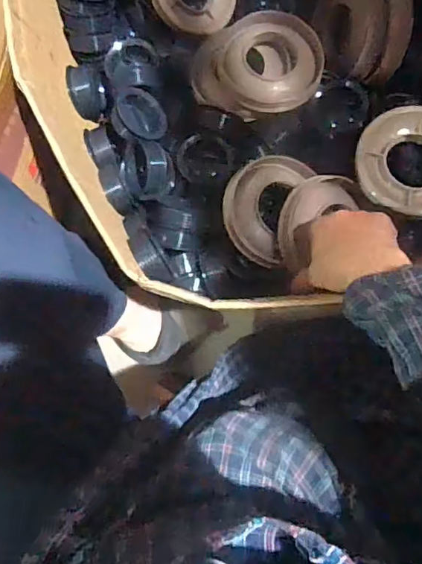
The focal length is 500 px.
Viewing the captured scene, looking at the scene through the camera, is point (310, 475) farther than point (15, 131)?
No

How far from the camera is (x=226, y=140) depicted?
2.040ft

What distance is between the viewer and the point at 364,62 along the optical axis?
1.887 feet

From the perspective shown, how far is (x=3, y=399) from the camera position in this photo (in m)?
0.382

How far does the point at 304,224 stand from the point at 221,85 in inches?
8.72

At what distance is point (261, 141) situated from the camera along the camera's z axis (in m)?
0.622

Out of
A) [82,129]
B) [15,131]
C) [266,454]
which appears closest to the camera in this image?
[266,454]

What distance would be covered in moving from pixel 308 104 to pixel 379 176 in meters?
0.132

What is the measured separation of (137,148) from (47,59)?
0.142 metres

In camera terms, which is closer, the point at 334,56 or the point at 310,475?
the point at 310,475

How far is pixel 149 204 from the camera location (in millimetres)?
611

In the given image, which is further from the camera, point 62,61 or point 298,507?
point 62,61

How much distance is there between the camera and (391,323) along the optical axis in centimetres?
38.6

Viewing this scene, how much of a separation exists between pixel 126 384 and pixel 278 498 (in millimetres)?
424

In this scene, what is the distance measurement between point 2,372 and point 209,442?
0.171 m

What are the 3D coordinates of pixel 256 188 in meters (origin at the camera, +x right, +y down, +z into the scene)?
(0.050, -0.103, 0.547)

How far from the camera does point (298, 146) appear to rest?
621mm

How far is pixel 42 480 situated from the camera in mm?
387

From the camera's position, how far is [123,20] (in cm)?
62.8

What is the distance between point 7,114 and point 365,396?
0.461 metres

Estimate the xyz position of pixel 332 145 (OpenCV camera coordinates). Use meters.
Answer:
(0.151, -0.171, 0.615)

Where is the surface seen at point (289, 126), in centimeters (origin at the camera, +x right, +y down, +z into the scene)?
(9.9, -19.6, 61.5)

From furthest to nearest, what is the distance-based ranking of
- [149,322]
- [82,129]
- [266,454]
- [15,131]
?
[149,322], [82,129], [15,131], [266,454]
